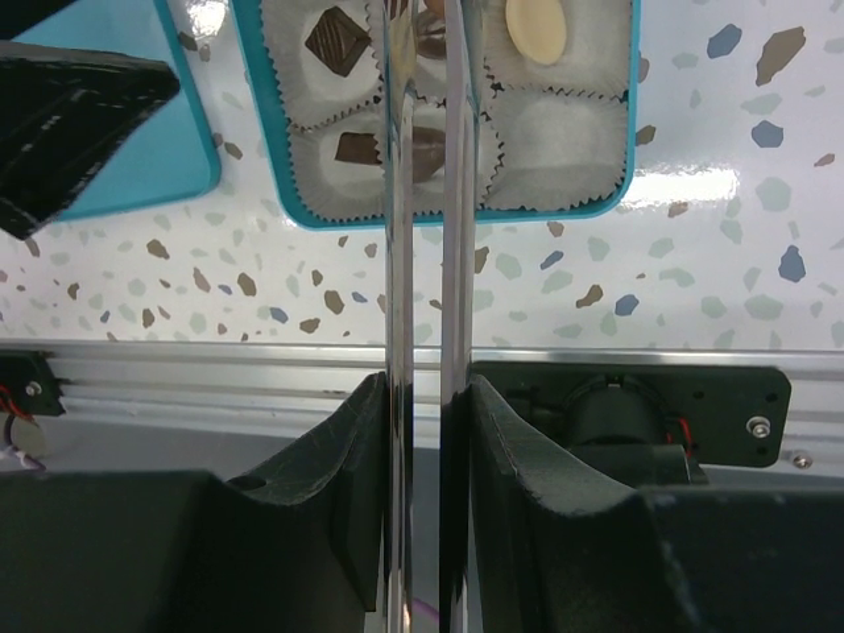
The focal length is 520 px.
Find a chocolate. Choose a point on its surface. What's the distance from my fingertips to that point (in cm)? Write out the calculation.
Where the fingertips would meet: pixel (427, 387), depth ≈ 14.9 cm
Chocolate: pixel (338, 42), depth ≈ 28.0 cm
Ahead = object depth − fingertip depth = 28.0 − 14.9 = 13.1 cm
Right of the fingertips ≈ -5.0 cm
Down from the fingertips ≈ -17.1 cm
Total distance = √(ahead² + right² + down²) = √(13.1² + (-5.0)² + (-17.1)²) = 22.1 cm
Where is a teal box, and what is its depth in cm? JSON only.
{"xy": [256, 69], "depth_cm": 26.6}
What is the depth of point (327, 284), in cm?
36.9
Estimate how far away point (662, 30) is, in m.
0.25
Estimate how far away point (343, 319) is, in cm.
37.8
